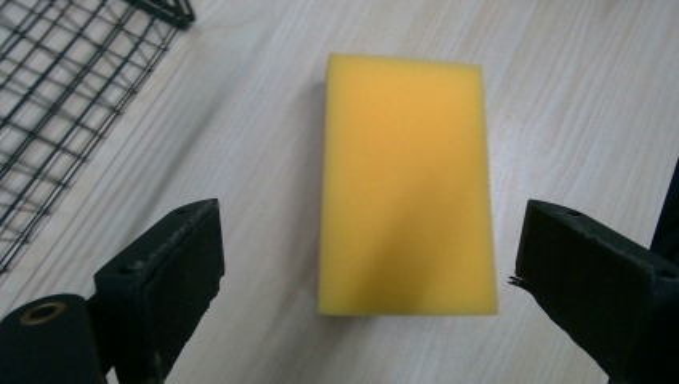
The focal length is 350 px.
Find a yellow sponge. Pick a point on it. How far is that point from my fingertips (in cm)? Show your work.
Where the fingertips would meet: pixel (369, 215), depth ≈ 11.4 cm
Yellow sponge: pixel (405, 228), depth ≈ 13.7 cm
Forward = object depth − fingertip depth = 13.7 − 11.4 = 2.3 cm
Right of the fingertips ≈ 1.6 cm
Down from the fingertips ≈ 0.7 cm
Straight-line distance = √(forward² + right² + down²) = √(2.3² + 1.6² + 0.7²) = 2.9 cm
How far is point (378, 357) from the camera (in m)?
0.157
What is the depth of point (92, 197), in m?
0.156
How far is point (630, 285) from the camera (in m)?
0.063
